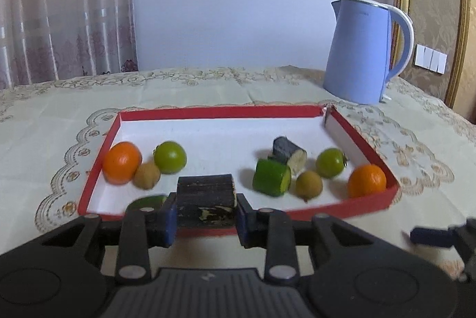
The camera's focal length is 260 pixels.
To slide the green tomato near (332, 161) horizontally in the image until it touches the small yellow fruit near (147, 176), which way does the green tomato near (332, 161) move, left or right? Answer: left
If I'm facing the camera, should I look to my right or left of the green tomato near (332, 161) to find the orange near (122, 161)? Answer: right
